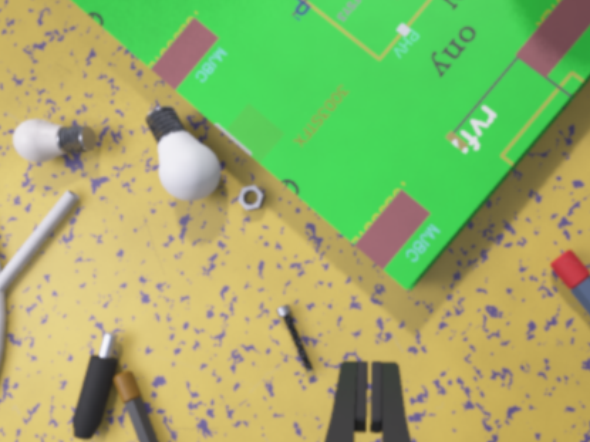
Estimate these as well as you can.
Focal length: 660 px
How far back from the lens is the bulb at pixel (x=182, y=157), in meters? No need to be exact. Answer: 0.28
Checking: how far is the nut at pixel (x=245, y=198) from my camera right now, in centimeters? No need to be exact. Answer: 29
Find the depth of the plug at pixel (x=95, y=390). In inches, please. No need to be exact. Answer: 12
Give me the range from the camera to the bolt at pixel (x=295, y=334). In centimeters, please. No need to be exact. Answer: 28
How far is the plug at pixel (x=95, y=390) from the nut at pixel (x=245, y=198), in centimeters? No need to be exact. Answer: 10
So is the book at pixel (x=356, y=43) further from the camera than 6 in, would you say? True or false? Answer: True
